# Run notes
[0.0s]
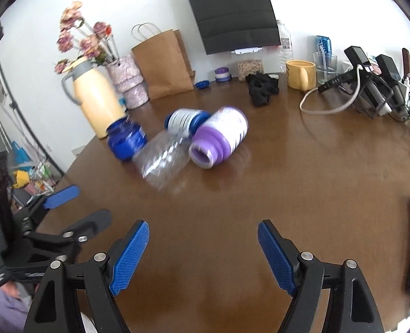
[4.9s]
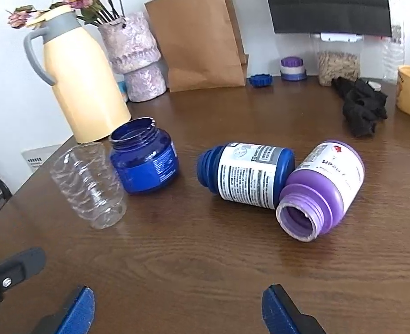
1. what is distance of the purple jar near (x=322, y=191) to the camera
Approx. 21.5 cm.
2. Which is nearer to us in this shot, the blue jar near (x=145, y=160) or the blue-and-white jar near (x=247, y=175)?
The blue-and-white jar.
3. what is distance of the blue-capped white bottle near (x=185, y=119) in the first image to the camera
Approx. 29.0 cm.
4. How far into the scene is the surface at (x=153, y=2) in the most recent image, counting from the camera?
Approx. 59.5 cm.
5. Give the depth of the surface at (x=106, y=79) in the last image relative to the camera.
Approx. 53.8 cm.
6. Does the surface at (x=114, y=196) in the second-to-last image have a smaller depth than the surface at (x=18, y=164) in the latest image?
Yes.
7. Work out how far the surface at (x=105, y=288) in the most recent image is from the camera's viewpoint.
Approx. 24.3 cm.
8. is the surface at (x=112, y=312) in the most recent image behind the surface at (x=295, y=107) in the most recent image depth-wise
No.
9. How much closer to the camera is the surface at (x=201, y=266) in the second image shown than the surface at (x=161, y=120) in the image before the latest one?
23.2 cm.
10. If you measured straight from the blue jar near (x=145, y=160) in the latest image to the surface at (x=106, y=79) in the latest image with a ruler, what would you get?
Approx. 30.8 cm.
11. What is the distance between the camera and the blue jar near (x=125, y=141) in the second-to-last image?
Approx. 33.4 cm.
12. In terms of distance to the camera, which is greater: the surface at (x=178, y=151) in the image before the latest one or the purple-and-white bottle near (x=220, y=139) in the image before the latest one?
The surface at (x=178, y=151) in the image before the latest one.
